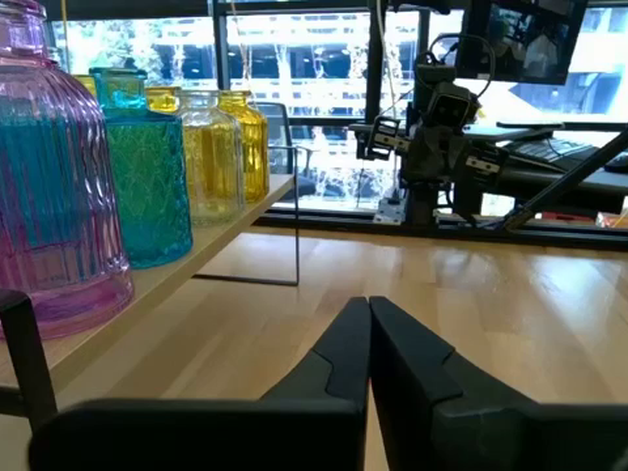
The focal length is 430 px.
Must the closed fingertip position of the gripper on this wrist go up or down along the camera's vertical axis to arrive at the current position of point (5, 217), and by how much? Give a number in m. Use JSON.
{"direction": "up", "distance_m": 0.029}

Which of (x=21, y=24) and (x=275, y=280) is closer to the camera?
(x=21, y=24)

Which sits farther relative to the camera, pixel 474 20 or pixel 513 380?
pixel 474 20

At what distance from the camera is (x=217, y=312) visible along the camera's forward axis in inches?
19.26

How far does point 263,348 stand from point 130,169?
22.8 centimetres

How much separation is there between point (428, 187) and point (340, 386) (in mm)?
688

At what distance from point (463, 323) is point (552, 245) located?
0.339 m

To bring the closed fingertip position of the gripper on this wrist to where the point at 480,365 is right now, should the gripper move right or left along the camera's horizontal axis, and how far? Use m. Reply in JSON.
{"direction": "right", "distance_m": 0.143}

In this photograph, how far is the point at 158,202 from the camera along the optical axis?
0.275m

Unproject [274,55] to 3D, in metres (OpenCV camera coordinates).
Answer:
(-0.168, -0.760, 1.800)

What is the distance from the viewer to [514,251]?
668 mm

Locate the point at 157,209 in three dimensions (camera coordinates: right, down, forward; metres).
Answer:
(-0.101, -0.016, 0.276)

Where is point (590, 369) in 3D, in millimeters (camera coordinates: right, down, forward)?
(257, 125, 381)

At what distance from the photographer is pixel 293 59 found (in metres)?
1.789

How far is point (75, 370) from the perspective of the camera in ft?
0.648

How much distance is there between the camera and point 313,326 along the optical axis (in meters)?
0.459

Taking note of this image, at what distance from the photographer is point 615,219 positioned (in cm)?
88.2

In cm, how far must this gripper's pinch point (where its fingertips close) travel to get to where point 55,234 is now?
17.4

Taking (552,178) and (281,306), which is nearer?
(281,306)

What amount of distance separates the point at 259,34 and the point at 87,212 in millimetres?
1776

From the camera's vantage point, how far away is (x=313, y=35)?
5.730ft

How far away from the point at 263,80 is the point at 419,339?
1912 mm

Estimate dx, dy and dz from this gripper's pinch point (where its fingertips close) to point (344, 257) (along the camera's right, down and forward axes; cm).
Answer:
(3.4, 1.3, 54.3)

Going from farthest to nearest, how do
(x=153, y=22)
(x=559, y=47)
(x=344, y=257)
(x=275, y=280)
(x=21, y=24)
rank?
(x=153, y=22) > (x=559, y=47) > (x=344, y=257) > (x=275, y=280) > (x=21, y=24)

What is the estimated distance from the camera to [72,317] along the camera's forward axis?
21.4cm

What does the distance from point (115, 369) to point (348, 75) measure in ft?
5.339

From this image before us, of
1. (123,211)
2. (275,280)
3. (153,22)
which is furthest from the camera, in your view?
(153,22)
